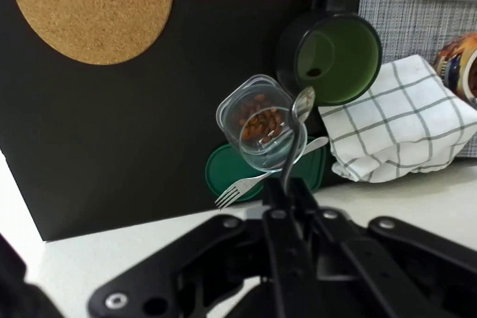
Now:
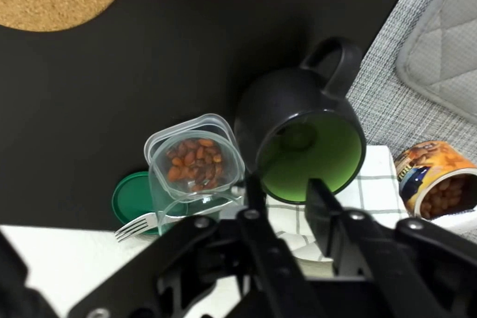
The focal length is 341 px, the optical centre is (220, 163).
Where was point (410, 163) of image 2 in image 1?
[445, 59]
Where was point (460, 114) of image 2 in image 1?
[473, 1]
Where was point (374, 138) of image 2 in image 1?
[403, 52]
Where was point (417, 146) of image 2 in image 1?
[447, 44]
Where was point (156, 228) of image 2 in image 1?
[245, 194]
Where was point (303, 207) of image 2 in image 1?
[361, 128]
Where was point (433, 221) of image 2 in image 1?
out of view
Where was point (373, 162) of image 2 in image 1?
[411, 71]
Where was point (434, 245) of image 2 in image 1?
on the gripper
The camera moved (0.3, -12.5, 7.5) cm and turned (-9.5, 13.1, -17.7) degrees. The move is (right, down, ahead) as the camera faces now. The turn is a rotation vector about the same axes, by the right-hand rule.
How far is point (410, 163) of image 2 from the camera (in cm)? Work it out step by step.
Same point in image 1: (445, 59)
Lens distortion: small
With the camera's turn undone = (445, 59) rotated by (9.5, -13.1, 17.7) degrees = (381, 70)
Shift in y = 70 - 163 = -93 px
Pixels from centre = 70 - 163 = -93 px
Depth = (focal length × move down - pixels from centre × move ahead) / shift = (341 × (-12.5) - (-93) × 7.5) / (-93) = (-4262.5 - (-697.5)) / (-93) = -3565 / (-93) = 38.3 cm
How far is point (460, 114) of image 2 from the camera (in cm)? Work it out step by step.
Same point in image 1: (473, 1)
Lens distortion: small
With the camera's turn undone = (473, 1) rotated by (9.5, -13.1, 17.7) degrees = (422, 27)
Shift in y = 27 - 114 = -87 px
Pixels from centre = 27 - 163 = -136 px
Depth = (focal length × move down - pixels from centre × move ahead) / shift = (341 × (-12.5) - (-136) × 7.5) / (-87) = (-4262.5 - (-1020)) / (-87) = -3242.5 / (-87) = 37.3 cm
